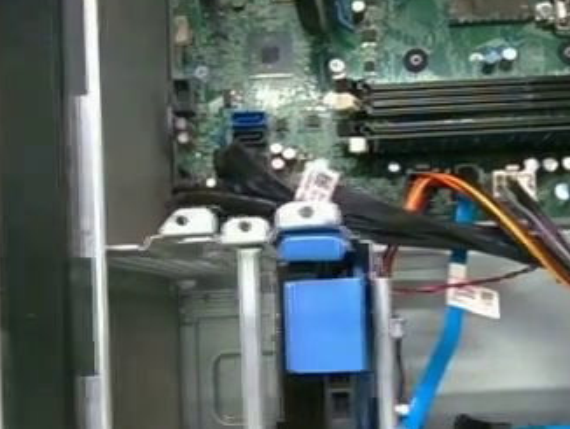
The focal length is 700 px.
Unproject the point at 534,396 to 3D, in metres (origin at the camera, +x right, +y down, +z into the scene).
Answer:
(0.125, 0.091, 0.332)

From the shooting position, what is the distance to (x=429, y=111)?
33.3 cm

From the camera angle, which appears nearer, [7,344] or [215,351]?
[7,344]

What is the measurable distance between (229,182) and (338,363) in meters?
0.133

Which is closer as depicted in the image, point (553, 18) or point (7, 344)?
point (7, 344)

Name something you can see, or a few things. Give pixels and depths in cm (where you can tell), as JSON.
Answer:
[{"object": "disk", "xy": [322, 324], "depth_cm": 19.4}, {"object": "blue flat cable", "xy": [436, 363]}]

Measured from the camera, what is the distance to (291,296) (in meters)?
0.195

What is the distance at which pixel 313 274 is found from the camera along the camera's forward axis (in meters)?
0.198

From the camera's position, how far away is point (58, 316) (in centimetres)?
18.7

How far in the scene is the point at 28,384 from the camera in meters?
0.185

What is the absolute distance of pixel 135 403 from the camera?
0.883 feet

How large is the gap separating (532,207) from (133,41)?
178 millimetres

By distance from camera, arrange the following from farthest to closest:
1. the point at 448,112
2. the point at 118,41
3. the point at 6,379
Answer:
the point at 448,112 > the point at 118,41 > the point at 6,379

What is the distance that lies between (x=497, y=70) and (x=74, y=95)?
0.217 m

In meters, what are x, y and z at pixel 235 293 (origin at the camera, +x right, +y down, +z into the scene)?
(-0.025, 0.040, 0.354)

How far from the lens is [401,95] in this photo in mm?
338

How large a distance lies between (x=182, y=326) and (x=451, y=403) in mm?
142

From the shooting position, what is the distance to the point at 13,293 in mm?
189
